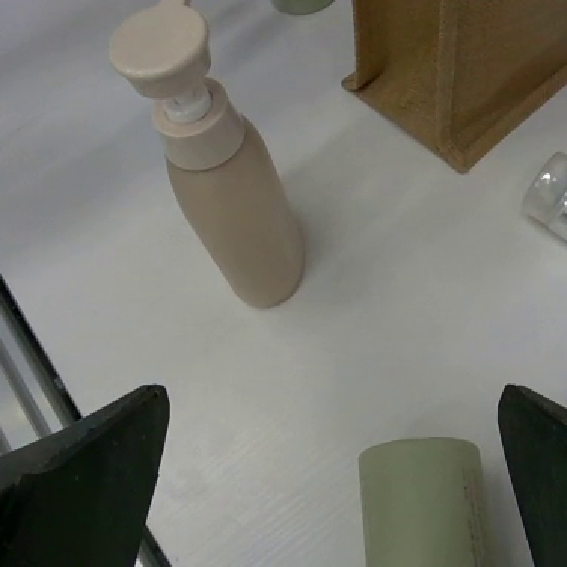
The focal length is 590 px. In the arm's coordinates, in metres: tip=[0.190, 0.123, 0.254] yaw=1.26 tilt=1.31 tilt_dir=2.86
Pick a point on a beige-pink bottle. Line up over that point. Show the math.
Beige-pink bottle: pixel (226, 181)
Where the gripper would land: (374, 507)
Error right in the picture ≈ -0.073 m
Error up in the picture ≈ 0.165 m
Picture right, in the arm's axes = (cos(yaw), sin(yaw)) = (cos(1.26), sin(1.26)) = (0.306, 0.952)
Picture up, in the arm's axes = (-sin(yaw), cos(yaw)) = (-0.952, 0.306)
Move = error right × picture right + error up × picture up = -0.073 × (0.306, 0.952) + 0.165 × (-0.952, 0.306) = (-0.179, -0.019) m
Target = tip + move = (0.190, 0.123) + (-0.179, -0.019) = (0.011, 0.104) m
Distance to move = √((-0.179)² + (-0.019)²) = 0.180 m
Lined up before the move (within 0.02 m)? 0.180 ≥ 0.02, so no
